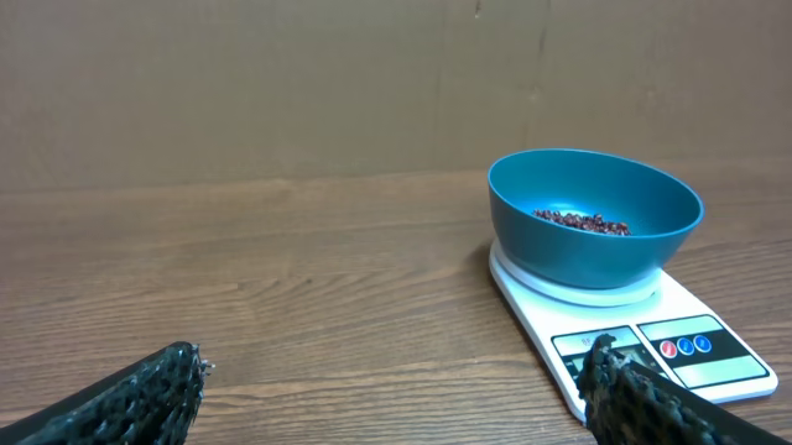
> Ignoring left-right and up-down, how far ahead of the fingers along the tool axis is the blue bowl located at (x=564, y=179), in inches?
About 12.7 inches.
> Is the white scale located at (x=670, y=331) sitting left or right of the fingertips?
Right.
> In this picture, the blue bowl is left of the gripper or right?
Right.
> What's the forward offset of the white scale from the fingertips along the tool axis, in inches?
About 6.5 inches.
